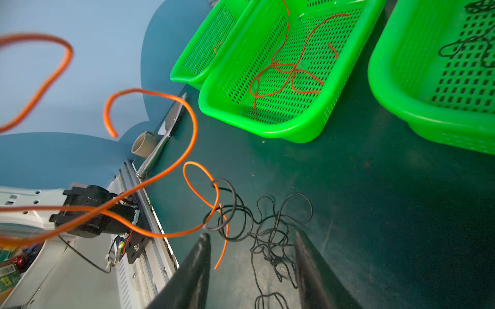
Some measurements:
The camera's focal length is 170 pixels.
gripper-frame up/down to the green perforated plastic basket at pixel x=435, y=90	up by 1.9 inches
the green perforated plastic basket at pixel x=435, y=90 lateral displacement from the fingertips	right by 9.1 inches
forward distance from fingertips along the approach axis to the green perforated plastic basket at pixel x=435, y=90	6.2 inches
